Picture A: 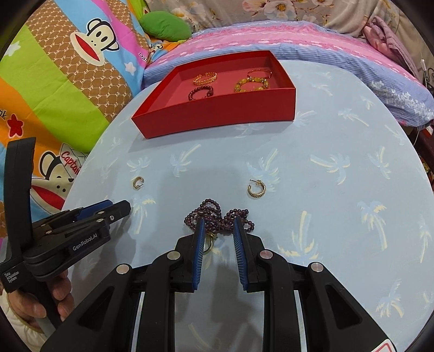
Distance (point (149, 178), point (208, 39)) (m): 0.801
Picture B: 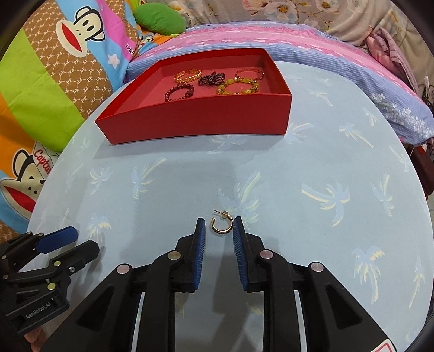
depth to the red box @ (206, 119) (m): 0.166
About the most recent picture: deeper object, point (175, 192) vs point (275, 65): point (275, 65)
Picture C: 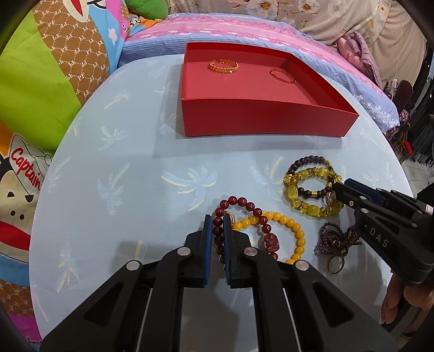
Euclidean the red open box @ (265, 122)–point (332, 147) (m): 0.114
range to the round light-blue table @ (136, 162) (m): 0.158
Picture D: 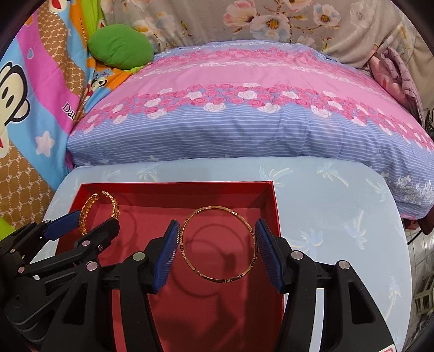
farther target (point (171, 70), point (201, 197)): point (171, 70)
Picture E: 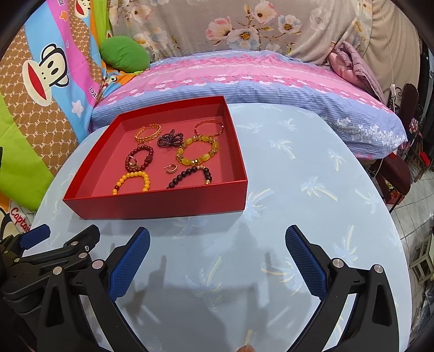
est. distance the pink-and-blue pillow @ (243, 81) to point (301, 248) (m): 0.481
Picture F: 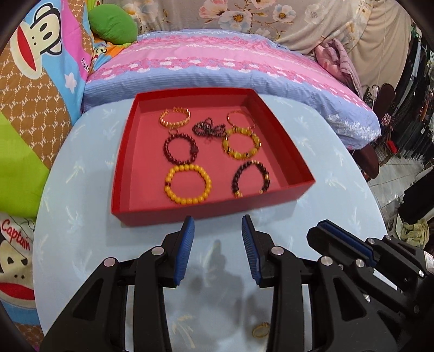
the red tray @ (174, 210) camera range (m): 0.159
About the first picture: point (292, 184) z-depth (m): 0.158
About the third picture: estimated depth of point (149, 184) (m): 0.147
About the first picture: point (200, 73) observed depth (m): 0.366
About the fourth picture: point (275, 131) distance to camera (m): 0.236
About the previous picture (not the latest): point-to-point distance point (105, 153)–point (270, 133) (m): 0.313
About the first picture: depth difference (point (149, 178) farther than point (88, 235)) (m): 0.118
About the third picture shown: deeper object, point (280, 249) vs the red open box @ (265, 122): red open box @ (265, 122)
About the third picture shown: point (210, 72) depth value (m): 0.269
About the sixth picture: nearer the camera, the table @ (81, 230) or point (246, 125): table @ (81, 230)
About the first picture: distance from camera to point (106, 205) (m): 0.186
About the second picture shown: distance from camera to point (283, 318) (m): 0.040
